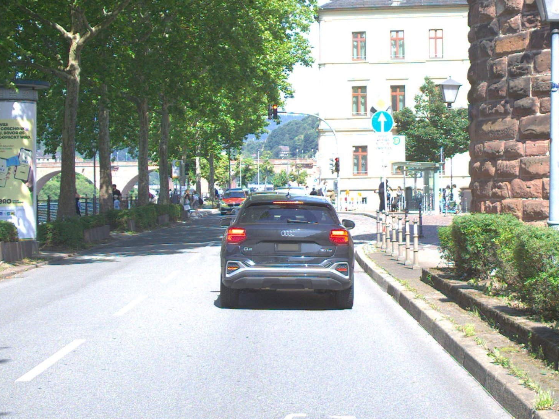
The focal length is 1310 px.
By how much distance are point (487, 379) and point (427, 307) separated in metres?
5.42

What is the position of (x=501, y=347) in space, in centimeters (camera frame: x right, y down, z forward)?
(199, 123, 1169)

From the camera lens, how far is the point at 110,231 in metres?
41.5

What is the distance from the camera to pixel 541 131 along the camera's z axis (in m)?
26.6

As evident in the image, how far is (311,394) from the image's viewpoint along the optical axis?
33.0ft

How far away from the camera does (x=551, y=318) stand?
1213cm

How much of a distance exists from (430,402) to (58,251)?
24.8 m

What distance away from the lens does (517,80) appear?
89.7ft

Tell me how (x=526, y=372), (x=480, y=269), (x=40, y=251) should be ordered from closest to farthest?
(x=526, y=372), (x=480, y=269), (x=40, y=251)

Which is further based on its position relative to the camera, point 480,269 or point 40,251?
point 40,251

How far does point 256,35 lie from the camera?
4875 centimetres

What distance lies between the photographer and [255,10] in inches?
1902

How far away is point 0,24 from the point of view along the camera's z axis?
30942 millimetres

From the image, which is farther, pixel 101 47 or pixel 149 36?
pixel 149 36

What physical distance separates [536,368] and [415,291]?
26.9 feet

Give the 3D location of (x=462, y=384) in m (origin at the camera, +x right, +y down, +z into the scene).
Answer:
(1.51, 1.43, 10.76)

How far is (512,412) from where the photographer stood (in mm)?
9316

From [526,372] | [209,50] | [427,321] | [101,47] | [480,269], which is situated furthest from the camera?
[209,50]

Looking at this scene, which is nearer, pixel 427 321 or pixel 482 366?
pixel 482 366

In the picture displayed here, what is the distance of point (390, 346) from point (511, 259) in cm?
234

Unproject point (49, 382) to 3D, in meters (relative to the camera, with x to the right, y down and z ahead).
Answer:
(-1.85, 1.38, 10.54)

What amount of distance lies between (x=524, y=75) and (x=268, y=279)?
12209 millimetres

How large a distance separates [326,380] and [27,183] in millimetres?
22622
